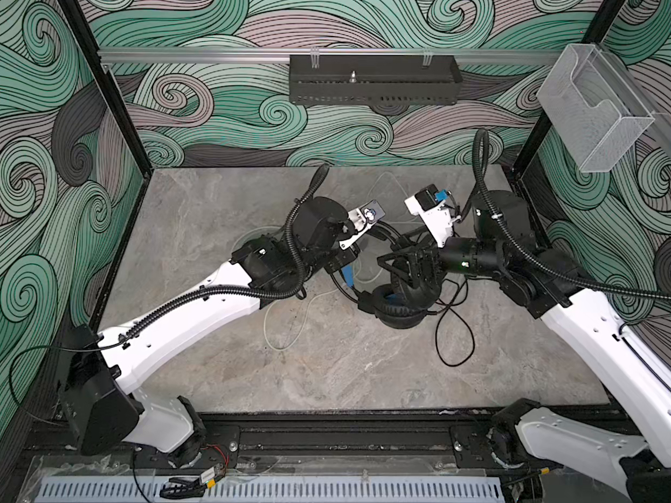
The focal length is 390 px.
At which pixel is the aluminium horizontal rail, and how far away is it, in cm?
(484, 54), 98.1 cm
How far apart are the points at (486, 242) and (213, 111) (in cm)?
85.8
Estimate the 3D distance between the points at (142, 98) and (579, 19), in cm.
113.6
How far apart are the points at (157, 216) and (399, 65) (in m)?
0.78
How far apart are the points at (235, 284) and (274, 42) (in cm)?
70.3
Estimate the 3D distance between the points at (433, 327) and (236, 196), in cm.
65.9
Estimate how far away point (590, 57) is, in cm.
93.4
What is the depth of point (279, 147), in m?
1.23
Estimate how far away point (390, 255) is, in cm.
63.4
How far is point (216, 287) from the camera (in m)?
0.48
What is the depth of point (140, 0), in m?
0.90
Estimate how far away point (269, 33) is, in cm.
96.8
